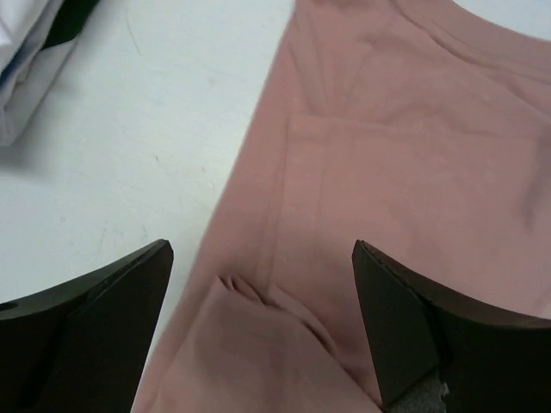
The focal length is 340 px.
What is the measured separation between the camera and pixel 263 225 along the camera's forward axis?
233 millimetres

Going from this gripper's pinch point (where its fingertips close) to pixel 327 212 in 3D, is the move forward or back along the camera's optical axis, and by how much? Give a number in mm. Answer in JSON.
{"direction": "forward", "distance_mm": 79}

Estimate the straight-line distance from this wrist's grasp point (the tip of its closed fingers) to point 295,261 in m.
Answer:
0.08

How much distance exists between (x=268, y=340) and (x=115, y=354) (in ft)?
0.47

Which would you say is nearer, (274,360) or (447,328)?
(447,328)

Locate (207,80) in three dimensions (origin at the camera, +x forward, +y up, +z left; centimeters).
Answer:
(24.7, 9.7, 5.1)

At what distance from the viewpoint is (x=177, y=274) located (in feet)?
0.78

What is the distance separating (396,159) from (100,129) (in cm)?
21.9

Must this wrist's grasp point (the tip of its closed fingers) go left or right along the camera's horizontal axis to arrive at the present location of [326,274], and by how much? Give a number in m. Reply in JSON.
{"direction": "right", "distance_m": 0.040}

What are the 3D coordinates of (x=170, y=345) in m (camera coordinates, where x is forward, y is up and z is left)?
(0.236, -0.094, 0.074)

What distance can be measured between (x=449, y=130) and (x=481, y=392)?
198mm

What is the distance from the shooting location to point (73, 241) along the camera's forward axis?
252 mm

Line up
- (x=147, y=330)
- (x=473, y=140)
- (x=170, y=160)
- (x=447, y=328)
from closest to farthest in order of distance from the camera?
1. (x=447, y=328)
2. (x=147, y=330)
3. (x=473, y=140)
4. (x=170, y=160)

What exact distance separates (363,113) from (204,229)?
13.7cm

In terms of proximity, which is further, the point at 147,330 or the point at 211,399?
the point at 211,399

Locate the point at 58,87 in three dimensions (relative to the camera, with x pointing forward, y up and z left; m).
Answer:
(0.263, 0.098, 0.172)

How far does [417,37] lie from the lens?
22.9cm

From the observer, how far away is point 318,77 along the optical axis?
236 mm

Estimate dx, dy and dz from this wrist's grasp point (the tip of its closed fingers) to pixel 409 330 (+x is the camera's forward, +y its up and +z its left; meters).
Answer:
(-0.061, -0.015, -0.042)

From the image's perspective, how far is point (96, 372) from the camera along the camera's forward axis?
0.292 feet

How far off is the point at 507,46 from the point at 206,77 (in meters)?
0.21

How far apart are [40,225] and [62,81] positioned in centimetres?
11.5

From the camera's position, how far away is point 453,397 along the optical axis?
0.07 m

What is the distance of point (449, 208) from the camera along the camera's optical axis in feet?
0.71

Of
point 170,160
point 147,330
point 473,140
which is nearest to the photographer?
point 147,330

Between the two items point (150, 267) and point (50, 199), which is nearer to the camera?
point (150, 267)

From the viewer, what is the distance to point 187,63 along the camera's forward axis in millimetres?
251
